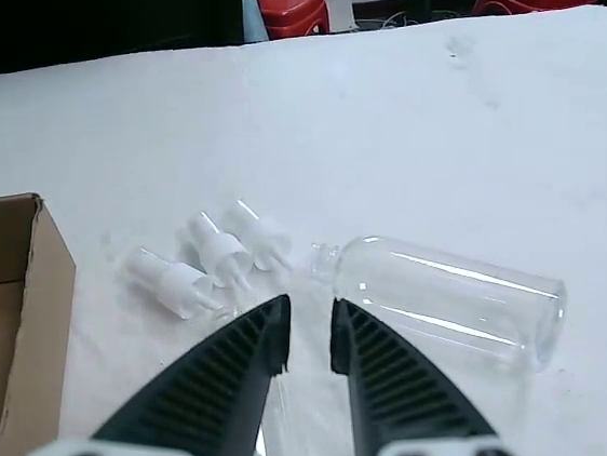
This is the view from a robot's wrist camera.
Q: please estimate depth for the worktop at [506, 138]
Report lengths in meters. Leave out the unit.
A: 0.326
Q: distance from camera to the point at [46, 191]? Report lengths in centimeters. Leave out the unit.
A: 30.3
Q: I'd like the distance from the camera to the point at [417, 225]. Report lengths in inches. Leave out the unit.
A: 10.8
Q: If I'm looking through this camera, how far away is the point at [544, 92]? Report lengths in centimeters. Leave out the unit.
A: 36.9
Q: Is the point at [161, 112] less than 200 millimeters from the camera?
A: No
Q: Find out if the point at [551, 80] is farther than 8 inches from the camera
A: Yes
